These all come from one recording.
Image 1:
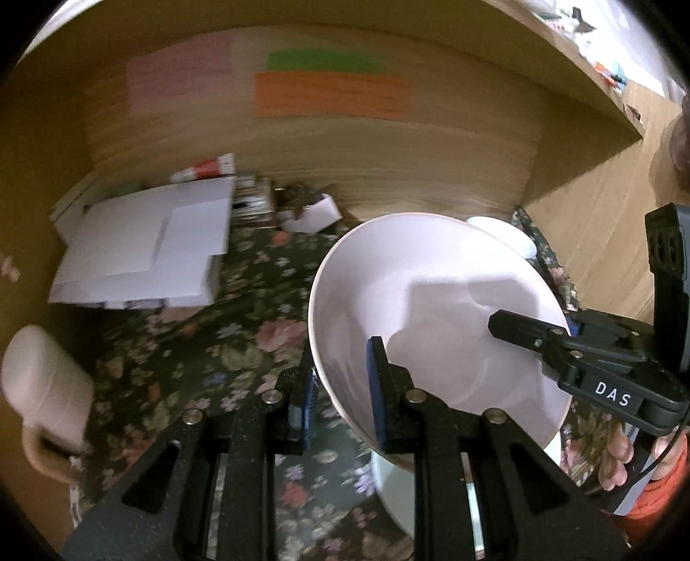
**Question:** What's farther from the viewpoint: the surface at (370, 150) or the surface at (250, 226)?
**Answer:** The surface at (370, 150)

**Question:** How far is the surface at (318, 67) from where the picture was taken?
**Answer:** 24.8 centimeters

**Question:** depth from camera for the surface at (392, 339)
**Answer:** 15.2 centimeters

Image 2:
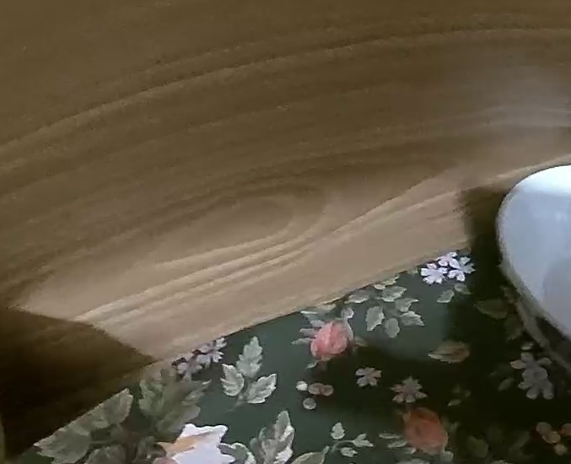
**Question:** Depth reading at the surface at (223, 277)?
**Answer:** 23.0 centimeters

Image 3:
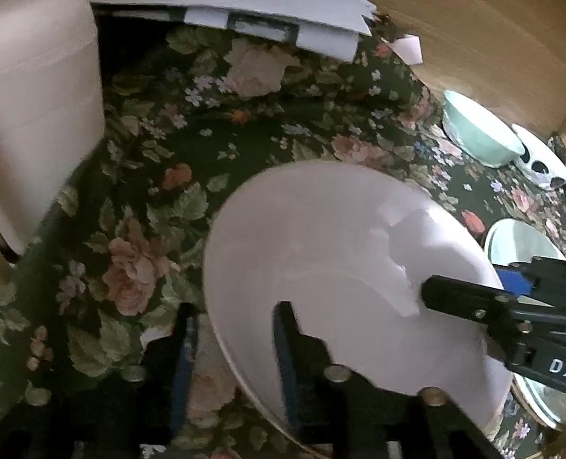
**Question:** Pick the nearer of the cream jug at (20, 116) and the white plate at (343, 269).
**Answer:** The cream jug

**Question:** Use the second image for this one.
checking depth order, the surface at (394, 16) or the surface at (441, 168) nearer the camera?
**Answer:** The surface at (394, 16)

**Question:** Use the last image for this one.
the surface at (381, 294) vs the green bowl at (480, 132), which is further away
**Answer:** The green bowl at (480, 132)

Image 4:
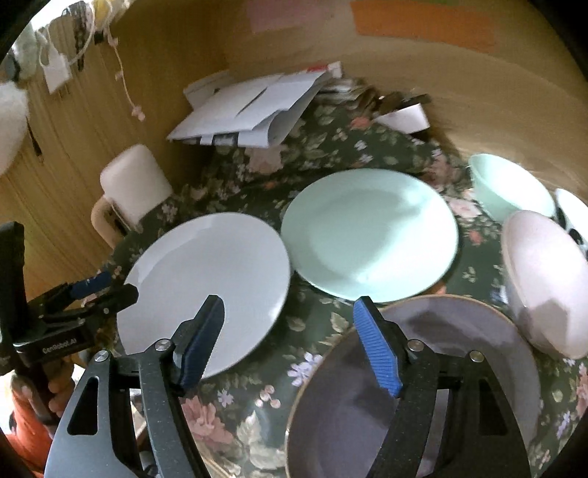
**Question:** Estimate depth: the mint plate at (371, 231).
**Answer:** 22.6 centimeters

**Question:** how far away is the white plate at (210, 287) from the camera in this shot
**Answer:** 21.9 centimeters

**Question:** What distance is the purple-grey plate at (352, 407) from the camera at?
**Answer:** 11.9 centimeters

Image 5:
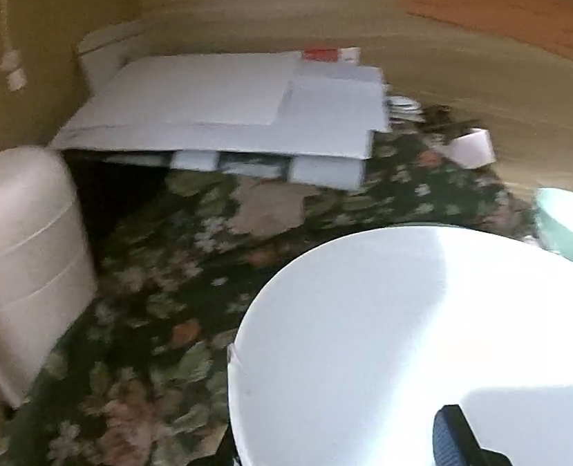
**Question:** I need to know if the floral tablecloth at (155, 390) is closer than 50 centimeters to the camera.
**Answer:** Yes

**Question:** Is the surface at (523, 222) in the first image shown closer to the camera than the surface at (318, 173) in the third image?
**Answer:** No

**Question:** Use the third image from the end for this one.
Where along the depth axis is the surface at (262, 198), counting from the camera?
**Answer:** 14.6 centimeters

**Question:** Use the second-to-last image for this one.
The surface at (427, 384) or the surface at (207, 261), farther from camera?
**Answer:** The surface at (207, 261)

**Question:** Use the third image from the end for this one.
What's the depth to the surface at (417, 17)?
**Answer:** 33.5 centimeters

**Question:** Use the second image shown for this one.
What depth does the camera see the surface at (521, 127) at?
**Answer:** 23.8 centimeters

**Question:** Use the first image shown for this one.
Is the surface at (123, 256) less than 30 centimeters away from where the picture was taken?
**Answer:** Yes

